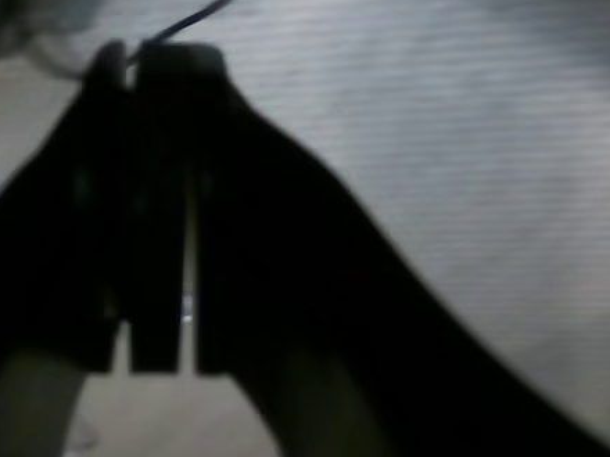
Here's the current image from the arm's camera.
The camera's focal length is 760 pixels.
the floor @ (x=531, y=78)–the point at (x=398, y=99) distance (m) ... 0.091
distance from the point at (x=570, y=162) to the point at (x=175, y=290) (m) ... 0.552
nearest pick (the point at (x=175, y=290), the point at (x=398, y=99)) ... point at (x=175, y=290)
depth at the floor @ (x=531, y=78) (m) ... 0.560
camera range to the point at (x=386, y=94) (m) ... 0.572
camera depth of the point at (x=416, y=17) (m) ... 0.536
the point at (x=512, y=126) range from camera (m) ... 0.584
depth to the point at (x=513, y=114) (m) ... 0.578
